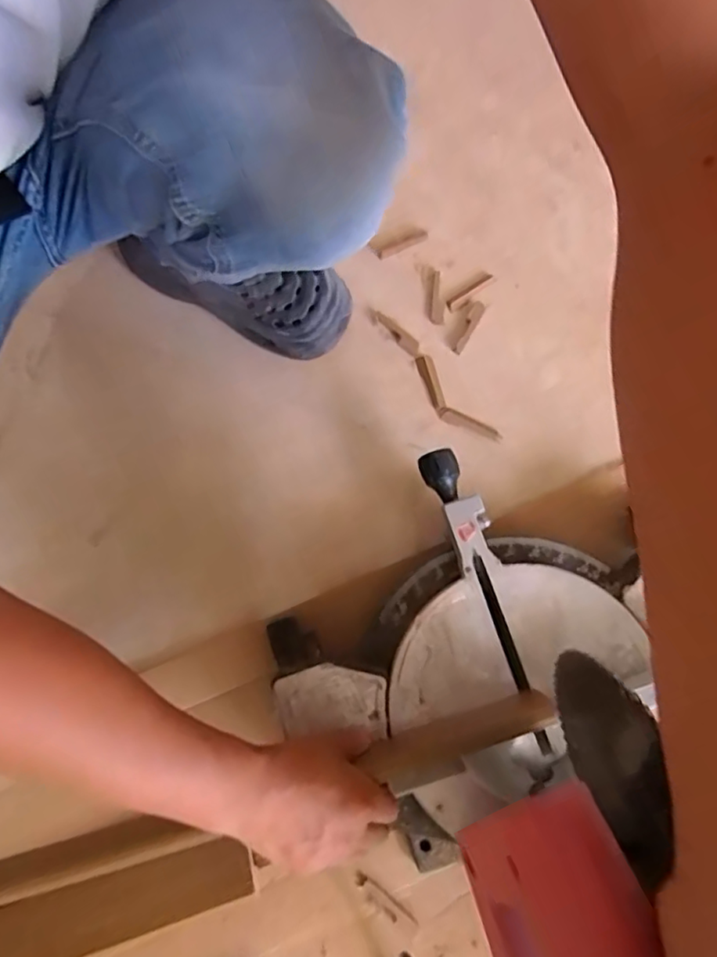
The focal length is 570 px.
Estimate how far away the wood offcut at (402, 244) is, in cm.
71.1
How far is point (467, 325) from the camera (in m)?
0.685
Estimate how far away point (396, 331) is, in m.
0.687
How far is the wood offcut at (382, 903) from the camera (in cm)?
56.5
